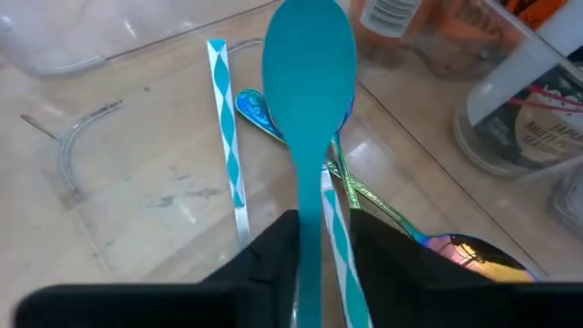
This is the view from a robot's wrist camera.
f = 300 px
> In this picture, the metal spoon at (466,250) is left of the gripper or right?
right
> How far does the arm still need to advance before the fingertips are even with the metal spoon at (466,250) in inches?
0.9 in
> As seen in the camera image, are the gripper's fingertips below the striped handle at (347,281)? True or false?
false
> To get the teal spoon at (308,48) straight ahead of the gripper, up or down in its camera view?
up
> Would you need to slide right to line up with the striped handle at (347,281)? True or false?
true
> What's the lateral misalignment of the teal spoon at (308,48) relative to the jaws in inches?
0.2 in left
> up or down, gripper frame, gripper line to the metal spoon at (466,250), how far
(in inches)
1.2 in down
